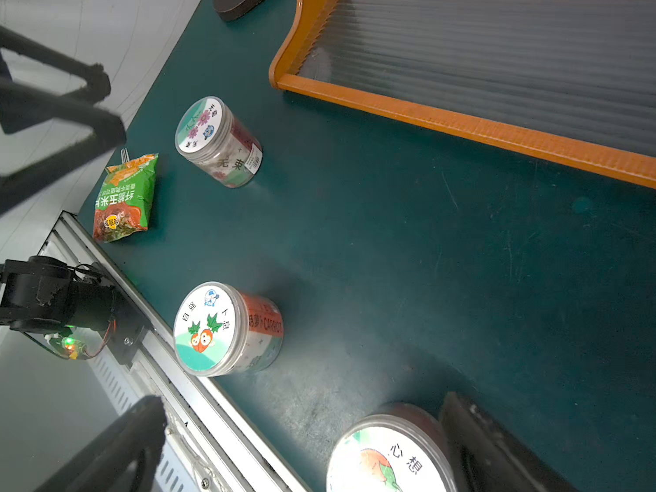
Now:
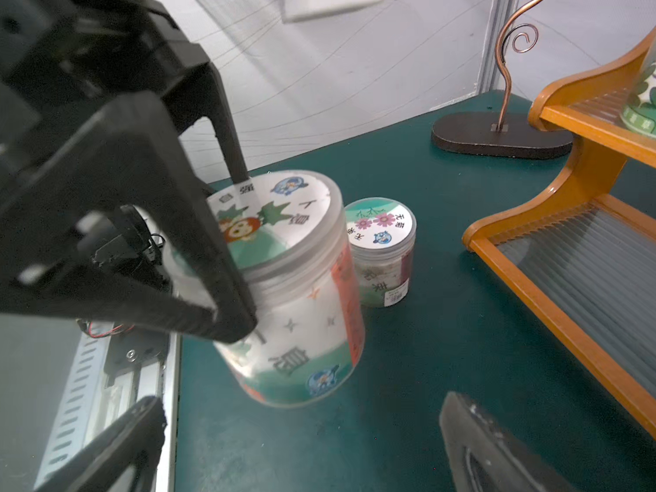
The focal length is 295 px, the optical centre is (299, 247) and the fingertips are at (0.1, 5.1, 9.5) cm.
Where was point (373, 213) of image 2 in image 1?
[195, 119]
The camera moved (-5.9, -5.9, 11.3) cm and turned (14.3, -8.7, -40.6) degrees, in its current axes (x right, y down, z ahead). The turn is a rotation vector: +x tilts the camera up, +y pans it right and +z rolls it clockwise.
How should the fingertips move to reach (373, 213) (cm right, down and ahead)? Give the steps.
Same point in image 1: (195, 119)
Lens distortion: small, but non-square pixels can throw off triangulation
Depth by eye ≈ 32.5 cm
Right of the camera ≈ 8.2 cm
Down from the camera ≈ -3.5 cm
From the fingertips = (right, down, depth) - fingertips = (8.2, -3.5, 32.5) - (0.1, 5.1, 9.5) = (8.1, -8.6, 23.0) cm
If I closed now, would that point be between the fingertips? no
